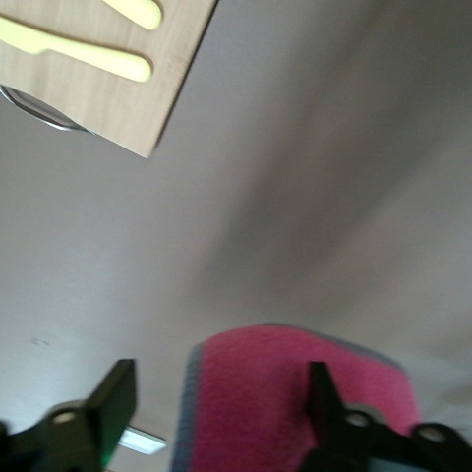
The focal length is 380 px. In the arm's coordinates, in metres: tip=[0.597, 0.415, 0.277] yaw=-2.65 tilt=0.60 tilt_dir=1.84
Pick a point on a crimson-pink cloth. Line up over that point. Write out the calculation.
Crimson-pink cloth: pixel (243, 422)
Where the gripper would land: (274, 120)
Error right in the picture ≈ 0.012 m (measured in the arm's xy plane; from this camera angle, the point appears left of the landing spot)
Error up in the picture ≈ 0.016 m (measured in the arm's xy plane; from this camera angle, the point appears below the landing spot)
Picture right, in the arm's axes = (cos(yaw), sin(yaw)) = (cos(-2.65), sin(-2.65)) = (-0.882, -0.472)
Picture up, in the arm's axes = (-sin(yaw), cos(yaw)) = (0.472, -0.882)
Move = error right × picture right + error up × picture up = 0.012 × (-0.882, -0.472) + 0.016 × (0.472, -0.882) = (-0.003, -0.020) m
New position = tip + move = (0.597, 0.415) + (-0.003, -0.020) = (0.594, 0.395) m
Distance to move = √((-0.003)² + (-0.020)²) = 0.02022 m
Lined up before moving (within 0.02 m)? 0.02022 ≥ 0.02, so no
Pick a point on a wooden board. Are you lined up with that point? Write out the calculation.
Wooden board: pixel (123, 110)
Where the gripper would land: (274, 120)
Error right in the picture ≈ -0.148 m
Error up in the picture ≈ 0.009 m
Picture right, in the arm's axes = (cos(yaw), sin(yaw)) = (cos(-2.65), sin(-2.65)) = (-0.882, -0.472)
Picture up, in the arm's axes = (-sin(yaw), cos(yaw)) = (0.472, -0.882)
Move = error right × picture right + error up × picture up = -0.148 × (-0.882, -0.472) + 0.009 × (0.472, -0.882) = (0.135, 0.062) m
New position = tip + move = (0.597, 0.415) + (0.135, 0.062) = (0.732, 0.477) m
Distance to move = √(0.135² + 0.062²) = 0.149 m
Lined up (within 0.02 m)? 0.149 ≥ 0.02, so no
